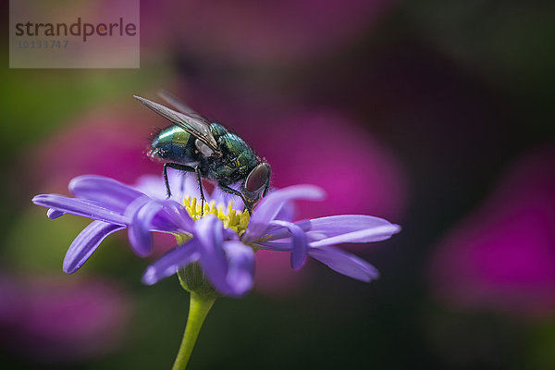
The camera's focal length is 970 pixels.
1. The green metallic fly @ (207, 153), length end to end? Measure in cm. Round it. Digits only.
1
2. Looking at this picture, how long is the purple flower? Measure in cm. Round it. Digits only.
2
